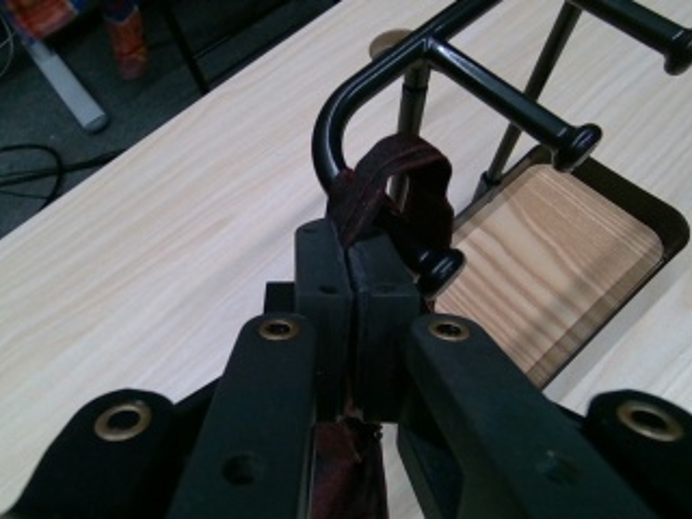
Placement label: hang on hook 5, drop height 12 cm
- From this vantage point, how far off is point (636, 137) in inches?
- about 13.6 inches
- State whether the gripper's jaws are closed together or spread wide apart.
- The gripper's jaws are closed together.
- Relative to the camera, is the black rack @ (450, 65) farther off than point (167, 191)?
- no
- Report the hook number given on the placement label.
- The label gives hook number 5.
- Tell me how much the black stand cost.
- Can't tell from the photo.
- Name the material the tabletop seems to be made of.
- Wood or wood-effect laminate.
